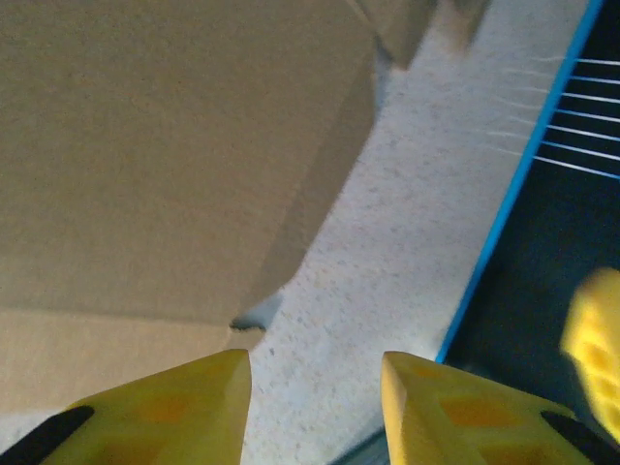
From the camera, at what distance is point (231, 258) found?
0.162 meters

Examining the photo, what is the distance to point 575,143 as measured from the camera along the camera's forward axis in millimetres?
412

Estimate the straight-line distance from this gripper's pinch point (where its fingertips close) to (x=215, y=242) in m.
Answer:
0.078

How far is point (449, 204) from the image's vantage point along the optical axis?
300 millimetres

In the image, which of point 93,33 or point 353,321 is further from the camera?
point 353,321

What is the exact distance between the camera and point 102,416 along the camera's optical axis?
0.061 m

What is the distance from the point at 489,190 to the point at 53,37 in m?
0.350

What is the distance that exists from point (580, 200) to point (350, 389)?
1.069 ft

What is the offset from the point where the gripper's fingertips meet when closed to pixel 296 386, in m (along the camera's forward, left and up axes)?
(0.149, 0.010, -0.065)

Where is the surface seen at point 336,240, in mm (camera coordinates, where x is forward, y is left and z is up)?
(211, -15, -5)

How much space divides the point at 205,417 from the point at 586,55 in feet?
1.704

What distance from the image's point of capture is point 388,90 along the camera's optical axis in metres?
0.193

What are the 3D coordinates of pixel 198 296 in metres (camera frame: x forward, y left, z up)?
(0.157, 0.047, -0.027)

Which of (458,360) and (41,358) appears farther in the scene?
(458,360)

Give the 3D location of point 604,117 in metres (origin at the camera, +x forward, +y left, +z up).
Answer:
(0.396, -0.312, 0.121)

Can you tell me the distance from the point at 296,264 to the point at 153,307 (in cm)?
7.5

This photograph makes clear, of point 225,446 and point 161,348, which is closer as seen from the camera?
point 225,446

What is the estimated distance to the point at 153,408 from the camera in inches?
2.62

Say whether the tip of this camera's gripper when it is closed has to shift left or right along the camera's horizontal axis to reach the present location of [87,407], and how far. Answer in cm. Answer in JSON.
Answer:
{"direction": "left", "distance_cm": 3.9}

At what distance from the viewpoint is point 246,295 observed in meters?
0.178

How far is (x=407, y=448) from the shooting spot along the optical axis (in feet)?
0.229

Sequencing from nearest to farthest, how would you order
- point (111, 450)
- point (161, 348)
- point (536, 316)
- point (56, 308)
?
point (111, 450) → point (56, 308) → point (161, 348) → point (536, 316)

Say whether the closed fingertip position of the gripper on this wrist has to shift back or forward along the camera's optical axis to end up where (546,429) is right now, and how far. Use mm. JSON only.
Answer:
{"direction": "back", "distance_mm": 36}

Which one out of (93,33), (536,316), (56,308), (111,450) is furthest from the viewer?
(536,316)

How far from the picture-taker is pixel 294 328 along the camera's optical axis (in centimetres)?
21.6

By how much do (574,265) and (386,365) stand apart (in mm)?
423
